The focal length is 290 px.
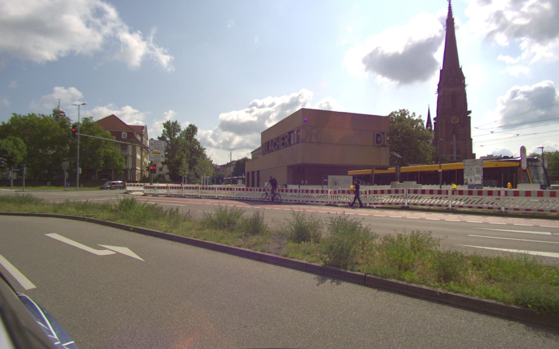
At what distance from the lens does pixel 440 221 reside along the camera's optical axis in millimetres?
10958

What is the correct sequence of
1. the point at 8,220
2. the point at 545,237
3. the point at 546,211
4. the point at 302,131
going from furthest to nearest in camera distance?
the point at 302,131 → the point at 546,211 → the point at 8,220 → the point at 545,237

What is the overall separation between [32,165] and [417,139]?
99474mm

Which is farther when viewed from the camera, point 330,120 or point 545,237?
point 330,120

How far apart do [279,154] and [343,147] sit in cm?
691

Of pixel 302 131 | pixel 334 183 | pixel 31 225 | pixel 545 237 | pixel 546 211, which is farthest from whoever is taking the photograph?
pixel 334 183

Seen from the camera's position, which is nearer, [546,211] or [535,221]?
[535,221]

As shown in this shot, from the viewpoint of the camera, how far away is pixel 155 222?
971 centimetres

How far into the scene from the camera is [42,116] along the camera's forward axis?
254 ft

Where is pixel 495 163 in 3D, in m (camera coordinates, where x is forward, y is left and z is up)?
(22.15, -16.82, 0.75)

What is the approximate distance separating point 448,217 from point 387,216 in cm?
230

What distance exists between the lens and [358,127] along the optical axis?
26.6 meters

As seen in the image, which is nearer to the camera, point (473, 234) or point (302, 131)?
point (473, 234)

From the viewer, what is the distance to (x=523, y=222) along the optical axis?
10509 mm

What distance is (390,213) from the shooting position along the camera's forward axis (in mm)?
13776

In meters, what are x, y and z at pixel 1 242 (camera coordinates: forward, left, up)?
(7.17, 6.76, -1.66)

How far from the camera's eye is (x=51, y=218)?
11.5 metres

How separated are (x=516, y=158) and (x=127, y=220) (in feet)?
83.6

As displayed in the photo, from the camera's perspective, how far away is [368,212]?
46.9ft

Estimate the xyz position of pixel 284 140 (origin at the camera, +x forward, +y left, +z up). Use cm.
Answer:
(2867, -93, 317)

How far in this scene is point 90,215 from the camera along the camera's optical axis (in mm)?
11296

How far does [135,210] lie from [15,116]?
8880 centimetres

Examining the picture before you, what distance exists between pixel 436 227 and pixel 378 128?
19.4 meters
